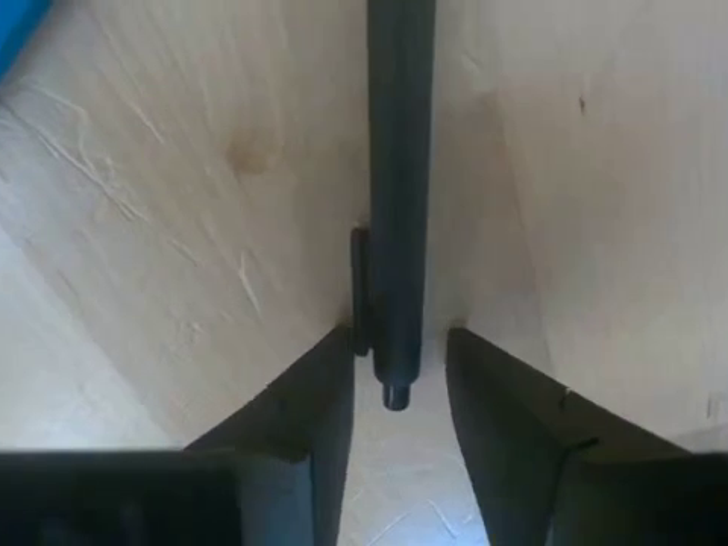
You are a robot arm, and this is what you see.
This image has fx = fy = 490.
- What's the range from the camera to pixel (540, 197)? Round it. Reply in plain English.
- It's 8 centimeters away.
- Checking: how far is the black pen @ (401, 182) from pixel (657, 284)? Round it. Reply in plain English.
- Around 5 centimeters.
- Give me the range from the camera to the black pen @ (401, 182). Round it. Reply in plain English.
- Somewhere near 8 centimeters.
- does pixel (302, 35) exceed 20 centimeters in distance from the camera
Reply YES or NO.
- NO.
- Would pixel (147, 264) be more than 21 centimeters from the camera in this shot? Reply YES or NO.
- NO.
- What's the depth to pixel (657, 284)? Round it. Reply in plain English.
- Its depth is about 9 centimeters.
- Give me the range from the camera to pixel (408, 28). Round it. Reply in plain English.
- Its depth is about 7 centimeters.
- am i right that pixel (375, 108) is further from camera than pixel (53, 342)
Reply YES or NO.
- NO.
